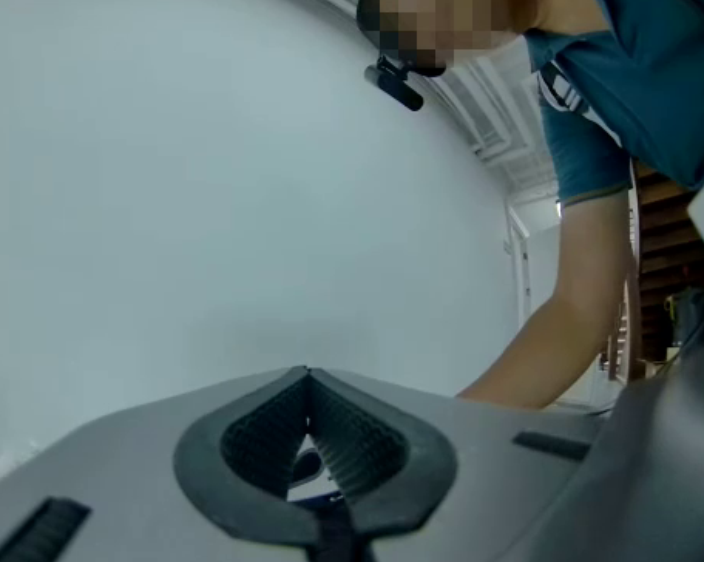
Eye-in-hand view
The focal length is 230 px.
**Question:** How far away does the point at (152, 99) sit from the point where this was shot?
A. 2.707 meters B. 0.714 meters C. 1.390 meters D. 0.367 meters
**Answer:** D

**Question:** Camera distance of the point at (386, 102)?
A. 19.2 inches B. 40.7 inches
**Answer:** B

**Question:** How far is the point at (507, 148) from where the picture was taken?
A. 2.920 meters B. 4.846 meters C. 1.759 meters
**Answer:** C

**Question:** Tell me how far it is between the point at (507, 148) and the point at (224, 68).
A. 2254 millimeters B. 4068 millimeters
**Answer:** A

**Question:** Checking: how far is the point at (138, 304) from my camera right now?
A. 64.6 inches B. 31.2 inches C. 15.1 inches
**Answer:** C

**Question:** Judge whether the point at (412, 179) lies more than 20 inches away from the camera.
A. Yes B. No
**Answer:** A

